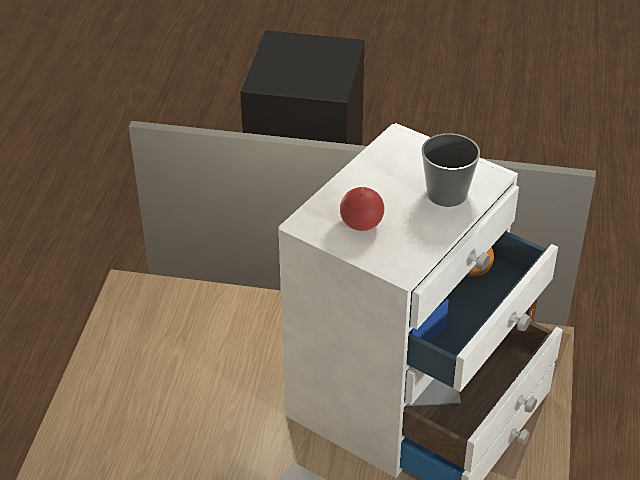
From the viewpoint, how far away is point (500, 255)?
199.5 cm

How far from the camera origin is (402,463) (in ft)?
6.548

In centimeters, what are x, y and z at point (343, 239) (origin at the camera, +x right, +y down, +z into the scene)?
(3.5, -0.1, 178.9)

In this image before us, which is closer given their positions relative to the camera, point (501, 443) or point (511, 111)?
point (501, 443)

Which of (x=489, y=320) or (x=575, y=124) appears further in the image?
(x=575, y=124)

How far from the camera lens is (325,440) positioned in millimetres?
2062

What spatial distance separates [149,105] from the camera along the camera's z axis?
12.756 feet

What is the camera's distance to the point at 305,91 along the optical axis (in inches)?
124.84

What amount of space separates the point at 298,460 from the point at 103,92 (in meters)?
2.203

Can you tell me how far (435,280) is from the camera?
5.739 feet

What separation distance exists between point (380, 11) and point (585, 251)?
1379mm

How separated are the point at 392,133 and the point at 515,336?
16.64 inches

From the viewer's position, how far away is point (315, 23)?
13.941ft

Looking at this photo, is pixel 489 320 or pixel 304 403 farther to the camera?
pixel 304 403

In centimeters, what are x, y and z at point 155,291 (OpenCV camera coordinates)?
(-32.1, 10.0, 233.4)

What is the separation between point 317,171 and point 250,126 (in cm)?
87.2

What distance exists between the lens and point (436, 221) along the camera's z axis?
1818mm

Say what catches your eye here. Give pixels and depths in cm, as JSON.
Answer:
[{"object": "cup", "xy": [449, 156], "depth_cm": 186.0}]
